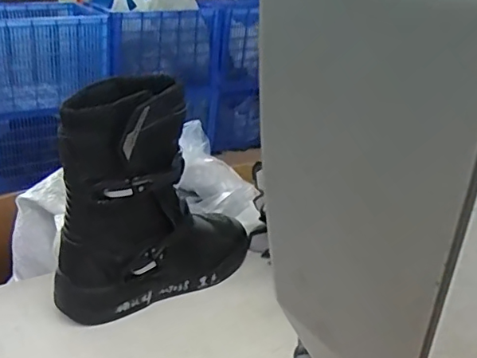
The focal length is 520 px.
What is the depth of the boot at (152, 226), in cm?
64.4
